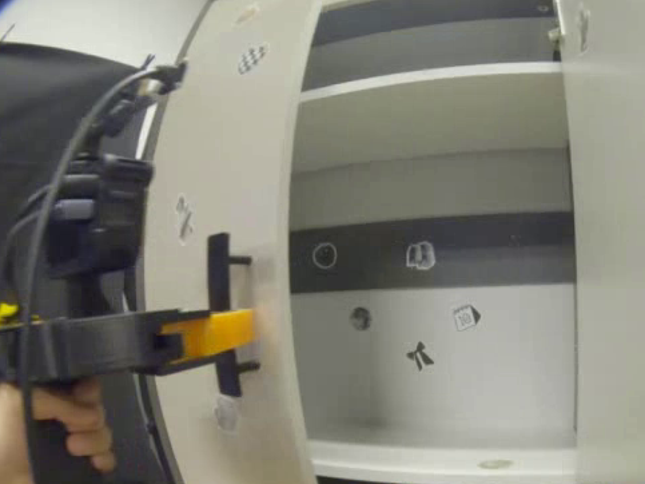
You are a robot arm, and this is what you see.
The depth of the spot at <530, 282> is 52.1 cm.
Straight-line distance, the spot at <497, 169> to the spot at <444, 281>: 19.8 cm.
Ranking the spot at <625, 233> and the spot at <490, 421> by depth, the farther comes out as the spot at <490, 421>.
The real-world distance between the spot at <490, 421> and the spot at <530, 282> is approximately 23.7 cm.
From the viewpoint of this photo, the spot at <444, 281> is 58.5 cm away.
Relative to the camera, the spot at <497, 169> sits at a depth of 56.4 cm.
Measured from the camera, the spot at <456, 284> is 57.6 cm away.
